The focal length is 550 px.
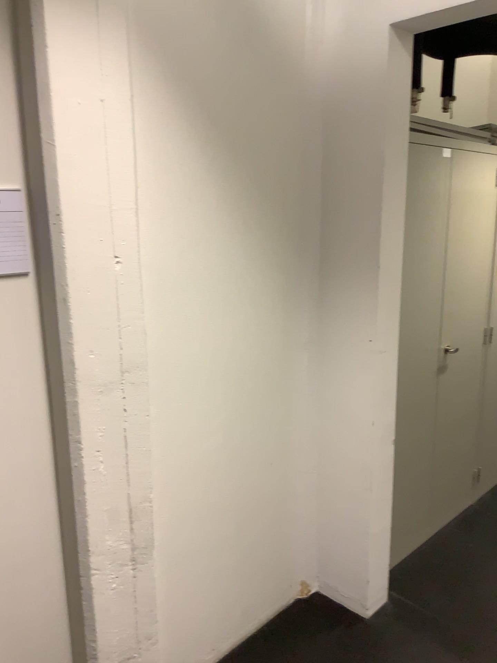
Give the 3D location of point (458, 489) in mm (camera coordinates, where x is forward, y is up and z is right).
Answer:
(2992, -898, 1145)

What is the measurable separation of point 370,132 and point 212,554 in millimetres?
1578

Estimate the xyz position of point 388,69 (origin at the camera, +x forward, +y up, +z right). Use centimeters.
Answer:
(183, 84, 47)

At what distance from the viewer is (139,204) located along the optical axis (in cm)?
154

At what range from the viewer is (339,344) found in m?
2.10

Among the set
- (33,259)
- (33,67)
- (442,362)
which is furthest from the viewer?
(442,362)

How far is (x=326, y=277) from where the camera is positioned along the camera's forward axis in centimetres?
208

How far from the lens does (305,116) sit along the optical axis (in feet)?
6.48

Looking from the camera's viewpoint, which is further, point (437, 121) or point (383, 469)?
point (437, 121)

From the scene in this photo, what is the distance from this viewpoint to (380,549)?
2219mm

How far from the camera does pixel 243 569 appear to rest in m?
2.11

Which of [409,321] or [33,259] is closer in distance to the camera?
[33,259]

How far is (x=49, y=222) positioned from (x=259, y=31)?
96 cm

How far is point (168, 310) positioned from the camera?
1674mm

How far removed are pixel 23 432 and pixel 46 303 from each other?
1.20ft

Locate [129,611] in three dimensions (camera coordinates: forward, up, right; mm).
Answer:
(1702, -887, -365)

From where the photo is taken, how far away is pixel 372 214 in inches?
75.5

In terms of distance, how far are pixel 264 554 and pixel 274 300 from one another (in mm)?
1016

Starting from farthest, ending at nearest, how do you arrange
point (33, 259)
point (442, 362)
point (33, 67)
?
point (442, 362), point (33, 259), point (33, 67)

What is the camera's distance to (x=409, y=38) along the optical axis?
186cm

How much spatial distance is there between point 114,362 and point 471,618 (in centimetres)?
177

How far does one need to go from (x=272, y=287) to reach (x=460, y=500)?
186cm

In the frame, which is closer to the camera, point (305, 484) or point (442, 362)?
point (305, 484)
